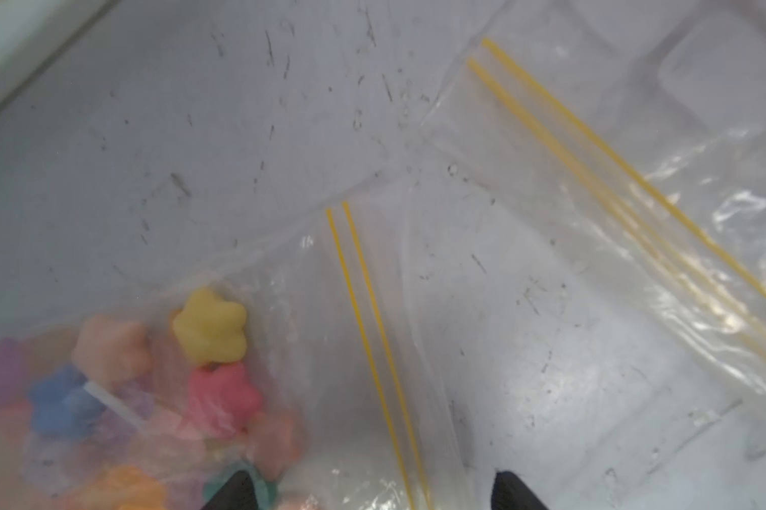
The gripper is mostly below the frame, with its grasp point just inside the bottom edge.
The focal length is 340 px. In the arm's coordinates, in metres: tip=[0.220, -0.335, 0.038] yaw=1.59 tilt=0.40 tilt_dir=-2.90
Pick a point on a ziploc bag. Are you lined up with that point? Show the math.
Ziploc bag: at (81, 423)
Going straight down, the gripper lands at: (383, 456)
Error right in the picture ≈ -0.098 m
Error up in the picture ≈ 0.012 m
Picture right, in the arm's axes = (cos(yaw), sin(yaw)) = (cos(1.59), sin(1.59)) = (-0.019, 1.000)
Picture up, in the arm's axes = (-sin(yaw), cos(yaw)) = (-1.000, -0.019)
Move = error right × picture right + error up × picture up = -0.098 × (-0.019, 1.000) + 0.012 × (-1.000, -0.019) = (-0.010, -0.098) m
Goal = tip + move = (0.220, -0.335) + (-0.010, -0.098) = (0.210, -0.433) m
Length of the move = √((-0.010)² + (-0.098)²) = 0.099 m
Lined up (within 0.02 m)? 0.099 ≥ 0.02, so no
